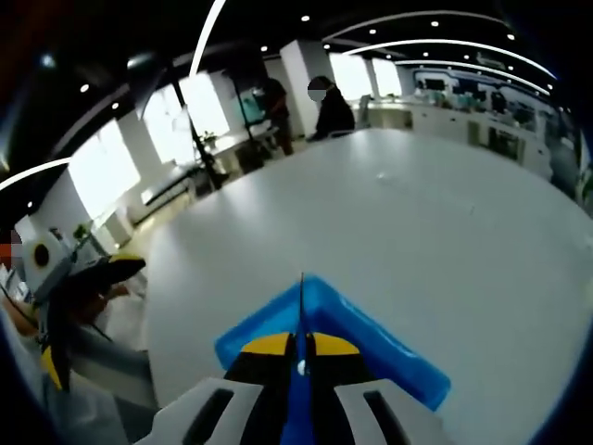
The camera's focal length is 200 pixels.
(1) i need the depth for the blue container at (389, 356)
Use a full sentence.
Solution: The blue container at (389, 356) lies at roughly 13.2cm from the camera.
(2) Does the camera see the white worktop at (417, 213) at a greater distance than point (216, 94)?
Solution: No.
(3) What is the distance between the camera and point (440, 209)? Use a full sentence.
Solution: In camera coordinates, point (440, 209) has a depth of 29.0cm.
(4) How far from the white worktop at (417, 213) is the blue container at (389, 356)? Use a full sentence.
Solution: A string stretched from the blue container at (389, 356) to the white worktop at (417, 213) would measure 25.8cm.
(5) Let me know the depth of point (145, 232). Use a full sentence.
Solution: Point (145, 232) sits 262.1cm from the camera.
